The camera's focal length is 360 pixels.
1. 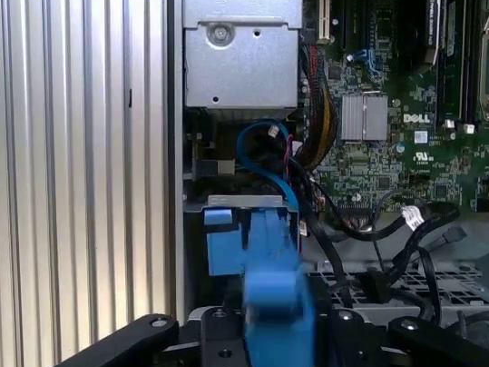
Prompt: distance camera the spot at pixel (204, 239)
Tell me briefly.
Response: Close to 221 millimeters.

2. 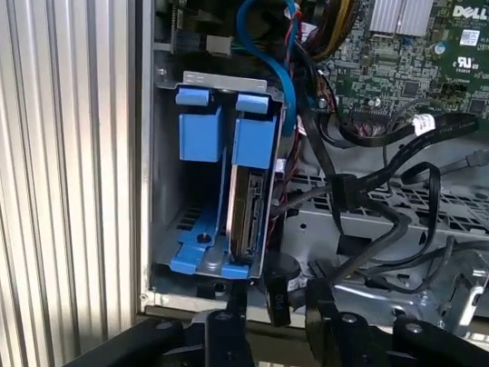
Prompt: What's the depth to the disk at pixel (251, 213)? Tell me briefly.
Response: That's 216 millimeters.

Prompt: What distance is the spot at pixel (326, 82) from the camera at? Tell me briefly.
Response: Depth: 297 millimeters.

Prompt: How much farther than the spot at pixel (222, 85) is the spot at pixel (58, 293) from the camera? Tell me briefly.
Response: My estimate is 266 millimeters.

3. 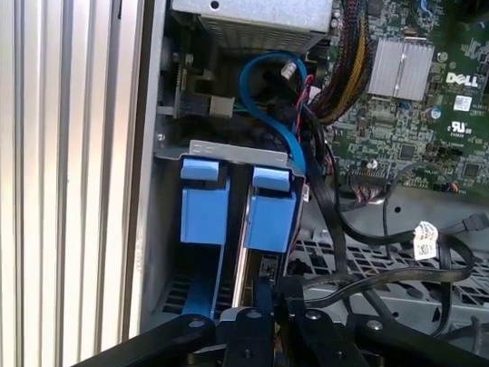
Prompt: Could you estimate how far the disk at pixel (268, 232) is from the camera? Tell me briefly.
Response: Depth: 169 millimeters.

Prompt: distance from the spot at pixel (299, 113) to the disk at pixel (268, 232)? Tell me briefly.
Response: Close to 75 millimeters.

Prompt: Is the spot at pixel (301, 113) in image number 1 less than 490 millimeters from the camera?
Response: yes

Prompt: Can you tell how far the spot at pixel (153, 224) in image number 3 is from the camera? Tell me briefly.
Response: Estimated at 177 millimeters.

